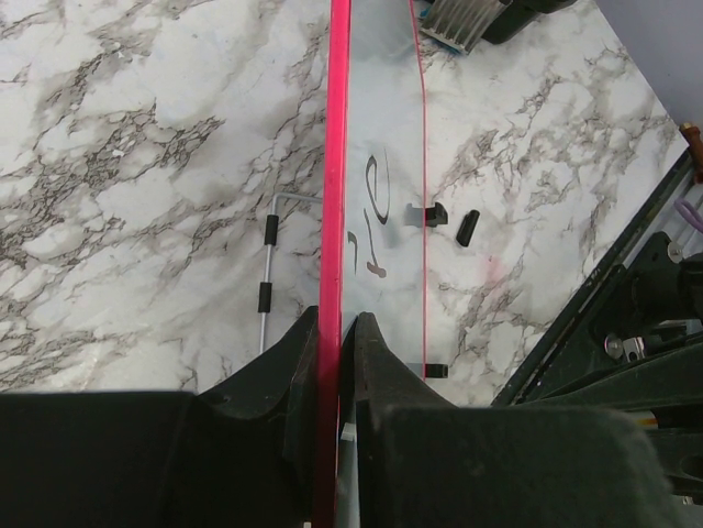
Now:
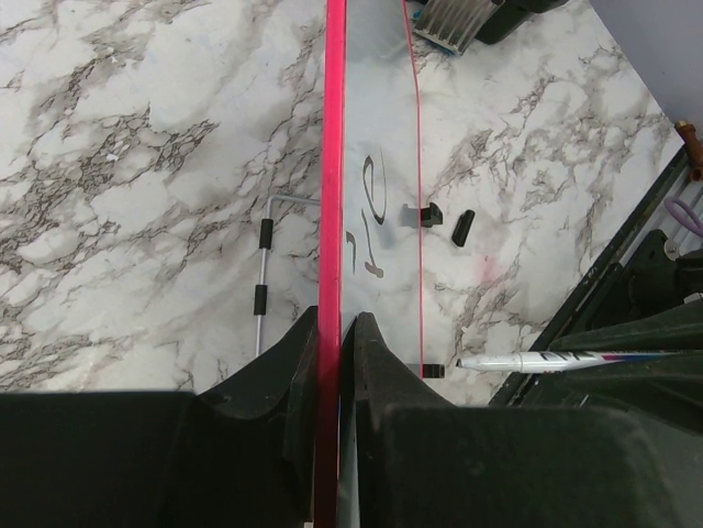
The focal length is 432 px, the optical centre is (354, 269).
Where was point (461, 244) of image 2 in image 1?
[466, 244]
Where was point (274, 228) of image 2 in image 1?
[279, 225]
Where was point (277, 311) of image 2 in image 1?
[281, 309]
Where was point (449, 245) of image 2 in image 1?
[454, 245]
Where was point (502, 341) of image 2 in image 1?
[505, 342]
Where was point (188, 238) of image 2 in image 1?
[193, 235]
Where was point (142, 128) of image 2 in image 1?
[148, 124]
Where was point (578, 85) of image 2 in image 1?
[583, 86]
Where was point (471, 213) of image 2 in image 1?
[476, 214]
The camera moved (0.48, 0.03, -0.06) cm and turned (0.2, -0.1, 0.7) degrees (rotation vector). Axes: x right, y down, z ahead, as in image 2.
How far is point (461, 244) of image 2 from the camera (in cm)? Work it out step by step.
Same point in image 1: (466, 244)
Lens distortion: small
Corrected for the turn = (466, 244) rotated by (-0.2, 0.1, -0.7) degrees = (466, 244)
Shift in x = 466 - 461 = 5 px, too small to triangulate
Depth by eye ≈ 45.2 cm
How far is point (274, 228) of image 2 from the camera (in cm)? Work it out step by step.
Same point in image 1: (279, 225)
Lens distortion: small
Corrected for the turn = (279, 225) rotated by (-0.2, 0.1, -0.7) degrees = (279, 227)
Shift in x = 279 - 274 = 5 px, too small to triangulate
Depth by eye ≈ 38.5 cm
